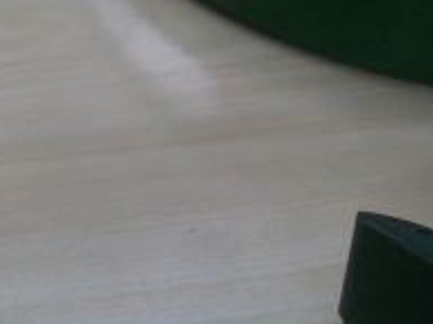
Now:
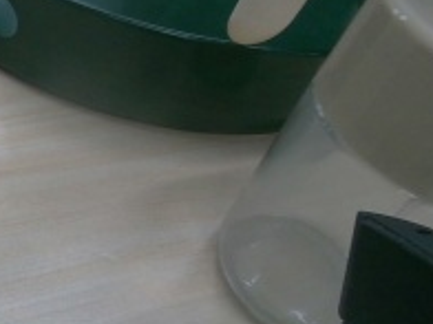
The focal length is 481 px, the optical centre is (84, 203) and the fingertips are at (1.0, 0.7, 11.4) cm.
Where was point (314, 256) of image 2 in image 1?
out of view
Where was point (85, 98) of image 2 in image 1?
[323, 44]
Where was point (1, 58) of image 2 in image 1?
out of view
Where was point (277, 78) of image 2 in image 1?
out of view
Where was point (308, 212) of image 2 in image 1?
out of view
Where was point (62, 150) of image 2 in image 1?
[297, 111]
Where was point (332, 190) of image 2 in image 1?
out of view
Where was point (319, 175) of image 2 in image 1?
out of view
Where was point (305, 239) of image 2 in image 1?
out of view
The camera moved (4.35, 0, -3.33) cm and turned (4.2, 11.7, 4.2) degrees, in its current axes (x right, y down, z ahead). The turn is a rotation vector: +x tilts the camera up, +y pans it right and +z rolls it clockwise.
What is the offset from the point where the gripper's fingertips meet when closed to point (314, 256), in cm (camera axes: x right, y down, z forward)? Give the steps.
Same point in image 1: out of view, so can't triangulate
Depth by eye ≈ 13.2 cm
Right of the camera = (x - centre x) · depth / focal length = (314 - 84) · 13.2 / 481 = 6.3 cm
Down from the camera = (y - centre y) · depth / focal length = (256 - 203) · 13.2 / 481 = 1.5 cm
From the fingertips = (right, down, depth) - fingertips = (6.3, 1.5, 13.2) - (1.0, 0.7, 11.4) = (5.3, 0.8, 1.8) cm
Would the fingertips close on that exact spot? no
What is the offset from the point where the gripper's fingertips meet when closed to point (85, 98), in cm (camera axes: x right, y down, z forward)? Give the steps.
Same point in image 1: (323, 44)
Lens distortion: small
With the camera's turn undone = (323, 44) rotated by (-4.2, -11.7, -4.2) degrees = (197, 80)
Disparity in x = 197 - 85 = 112 px
Pixels from centre = 197 - 84 = 113 px
Depth = (focal length · move right - pixels from centre · move ahead) / disparity = (481 · 4.35 - 113 · (-3.33)) / 112 = (2092.35 - (-376.29)) / 112 = 2468.64 / 112 = 22.0 cm
Right of the camera = (x - centre x) · depth / focal length = (85 - 84) · 22.0 / 481 = 0.0 cm
Down from the camera = (y - centre y) · depth / focal length = (98 - 203) · 22.0 / 481 = -4.8 cm
From the fingertips = (right, down, depth) - fingertips = (0.0, -4.8, 22.0) - (1.0, 0.7, 11.4) = (-1.0, -5.5, 10.6) cm
Would the fingertips close on that exact spot? no
